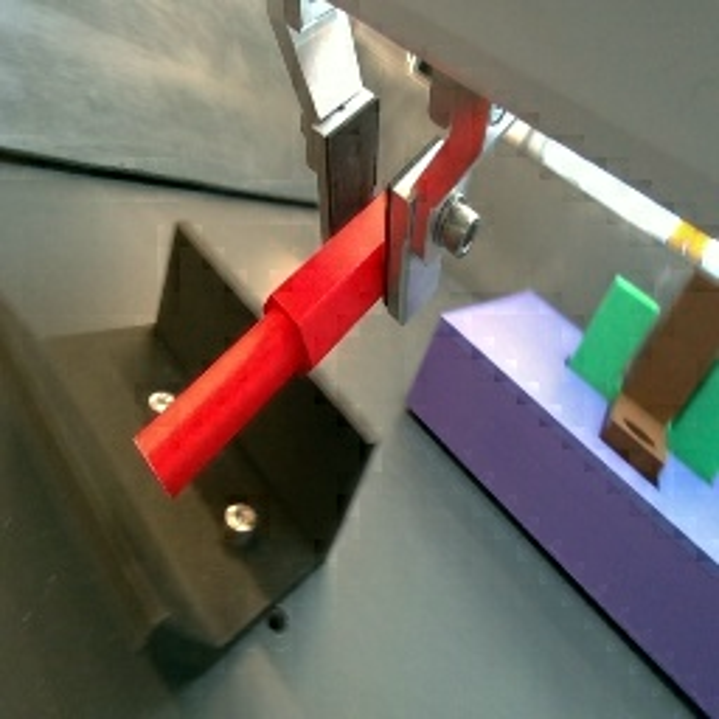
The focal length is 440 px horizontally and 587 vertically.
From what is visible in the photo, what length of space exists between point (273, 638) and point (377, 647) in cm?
3.9

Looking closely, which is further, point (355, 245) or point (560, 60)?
point (355, 245)

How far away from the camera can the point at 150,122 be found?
34.1 centimetres

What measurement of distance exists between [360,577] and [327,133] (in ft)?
0.410

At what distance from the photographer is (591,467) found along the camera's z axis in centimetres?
22.3

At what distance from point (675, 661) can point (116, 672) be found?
0.798ft

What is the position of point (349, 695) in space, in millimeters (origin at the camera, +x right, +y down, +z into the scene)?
(-1, 81, 140)

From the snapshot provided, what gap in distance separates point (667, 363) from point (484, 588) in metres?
0.169

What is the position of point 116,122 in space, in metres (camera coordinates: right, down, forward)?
(-0.173, -0.131, 0.319)

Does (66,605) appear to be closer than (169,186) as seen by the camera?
Yes

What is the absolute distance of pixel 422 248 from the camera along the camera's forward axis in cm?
12.2

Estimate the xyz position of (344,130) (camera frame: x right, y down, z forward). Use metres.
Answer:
(-0.002, -0.051, 0.129)

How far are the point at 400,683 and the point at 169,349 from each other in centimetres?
14.5

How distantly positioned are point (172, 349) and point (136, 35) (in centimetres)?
24.8

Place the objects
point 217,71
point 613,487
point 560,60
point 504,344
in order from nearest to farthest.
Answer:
1. point 560,60
2. point 613,487
3. point 504,344
4. point 217,71

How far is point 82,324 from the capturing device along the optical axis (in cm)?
20.0

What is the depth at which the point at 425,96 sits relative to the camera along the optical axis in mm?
570

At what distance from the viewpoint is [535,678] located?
180mm

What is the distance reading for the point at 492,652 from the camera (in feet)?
0.587

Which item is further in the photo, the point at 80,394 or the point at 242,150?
the point at 242,150

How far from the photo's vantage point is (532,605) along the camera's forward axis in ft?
0.688

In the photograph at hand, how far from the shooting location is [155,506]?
14.6 centimetres

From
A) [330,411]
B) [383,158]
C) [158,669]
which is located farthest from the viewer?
[383,158]
